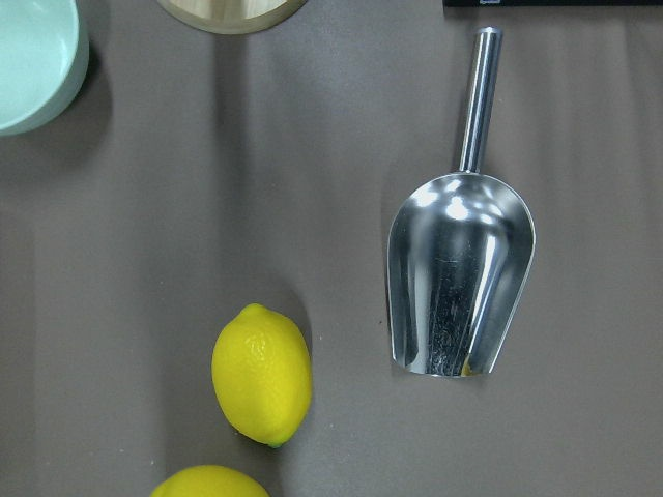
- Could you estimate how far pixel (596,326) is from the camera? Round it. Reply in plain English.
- About 35 centimeters from the camera.
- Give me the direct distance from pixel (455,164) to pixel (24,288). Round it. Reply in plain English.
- It comes to 34 centimeters.
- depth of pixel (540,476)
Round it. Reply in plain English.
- Pixel (540,476) sits about 35 centimeters away.
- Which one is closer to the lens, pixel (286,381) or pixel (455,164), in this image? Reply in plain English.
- Pixel (286,381) is nearer.
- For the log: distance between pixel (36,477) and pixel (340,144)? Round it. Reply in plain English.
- About 33 centimeters.
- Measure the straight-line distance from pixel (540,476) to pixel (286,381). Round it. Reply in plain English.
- 21 centimeters
